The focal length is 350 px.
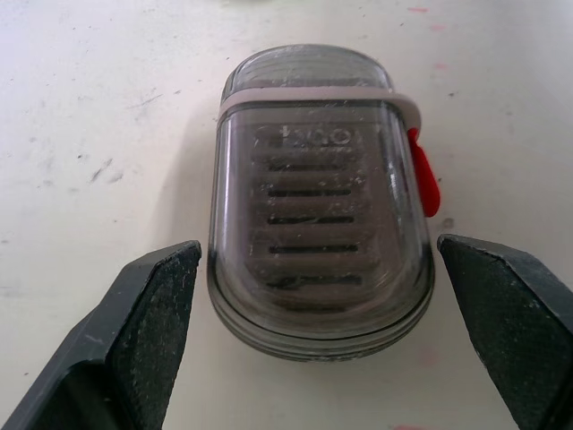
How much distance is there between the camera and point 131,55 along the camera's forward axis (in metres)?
0.194

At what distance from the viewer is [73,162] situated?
15.7 centimetres

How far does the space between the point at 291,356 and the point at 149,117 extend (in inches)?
5.15

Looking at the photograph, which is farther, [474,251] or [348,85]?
[348,85]

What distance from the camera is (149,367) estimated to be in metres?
0.066

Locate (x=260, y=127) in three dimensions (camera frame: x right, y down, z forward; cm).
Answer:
(-0.9, -2.7, 10.5)

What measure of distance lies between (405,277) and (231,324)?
1.85 inches

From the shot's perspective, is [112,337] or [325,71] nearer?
[112,337]

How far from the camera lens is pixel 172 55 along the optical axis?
0.629 feet

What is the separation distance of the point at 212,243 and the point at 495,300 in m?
0.068

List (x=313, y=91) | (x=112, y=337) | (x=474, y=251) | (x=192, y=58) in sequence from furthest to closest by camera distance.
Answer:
(x=192, y=58) → (x=313, y=91) → (x=474, y=251) → (x=112, y=337)

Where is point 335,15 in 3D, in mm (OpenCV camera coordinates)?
(26, -119, 206)

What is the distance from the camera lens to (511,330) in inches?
2.72

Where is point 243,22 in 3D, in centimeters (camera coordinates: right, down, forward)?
(-2.7, -11.4, 20.5)

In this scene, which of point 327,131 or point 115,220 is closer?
point 327,131

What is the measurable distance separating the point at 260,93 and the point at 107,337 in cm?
8.1

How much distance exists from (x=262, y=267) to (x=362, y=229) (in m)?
0.027

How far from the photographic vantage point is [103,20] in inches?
8.41

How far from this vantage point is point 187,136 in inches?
6.36

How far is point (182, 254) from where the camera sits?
3.64 inches

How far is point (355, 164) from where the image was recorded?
99 mm

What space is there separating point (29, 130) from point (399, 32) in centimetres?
19.8

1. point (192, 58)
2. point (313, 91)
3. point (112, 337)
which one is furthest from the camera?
point (192, 58)
